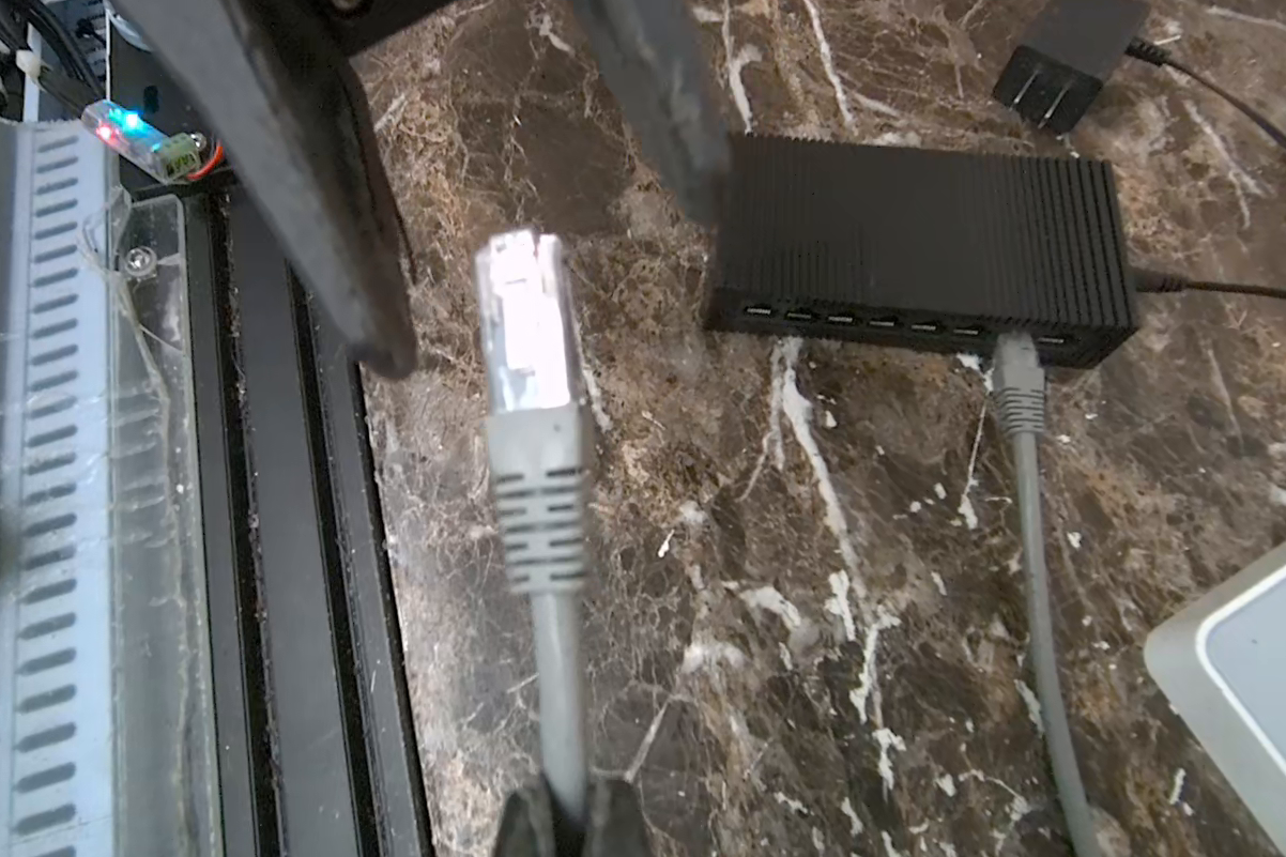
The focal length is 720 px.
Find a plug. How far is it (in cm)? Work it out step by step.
Pixel: (1069, 52)
Edges: (1030, 25), (1109, 76)
Span in the image = √((1109 − 1030)² + (76 − 25)²) = 94 px
Real span ≈ 3.5 cm
Depth = focal length × real span / span in the image = 720 × 3.5 / 94 = 26.8 cm
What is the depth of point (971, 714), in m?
0.220
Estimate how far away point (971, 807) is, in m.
0.211
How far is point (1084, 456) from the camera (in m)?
0.249
